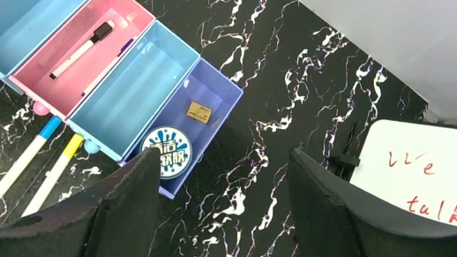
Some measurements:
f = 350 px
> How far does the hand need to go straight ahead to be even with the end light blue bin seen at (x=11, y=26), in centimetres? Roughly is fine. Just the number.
29
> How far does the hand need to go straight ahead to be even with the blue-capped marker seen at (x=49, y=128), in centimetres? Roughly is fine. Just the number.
18
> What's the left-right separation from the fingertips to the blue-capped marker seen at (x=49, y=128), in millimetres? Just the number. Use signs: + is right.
-221
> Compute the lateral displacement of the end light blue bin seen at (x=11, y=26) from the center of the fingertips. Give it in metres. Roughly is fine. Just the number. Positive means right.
-0.28
